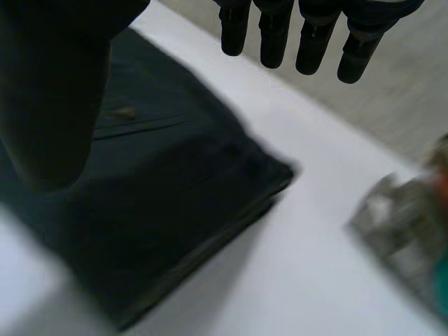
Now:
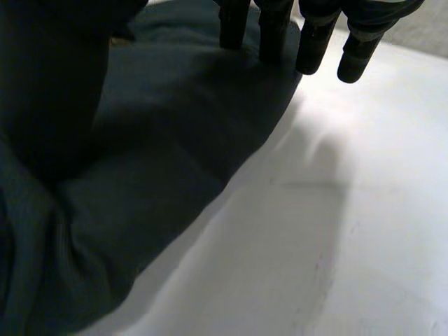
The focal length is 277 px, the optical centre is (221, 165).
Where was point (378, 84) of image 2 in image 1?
[251, 114]
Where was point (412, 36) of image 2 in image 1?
[298, 80]
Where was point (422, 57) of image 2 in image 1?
[300, 98]
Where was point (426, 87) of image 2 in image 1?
[287, 123]
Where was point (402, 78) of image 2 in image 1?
[273, 113]
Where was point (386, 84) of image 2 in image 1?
[257, 115]
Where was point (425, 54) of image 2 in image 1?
[304, 97]
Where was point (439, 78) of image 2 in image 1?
[301, 118]
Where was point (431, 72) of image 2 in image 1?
[298, 112]
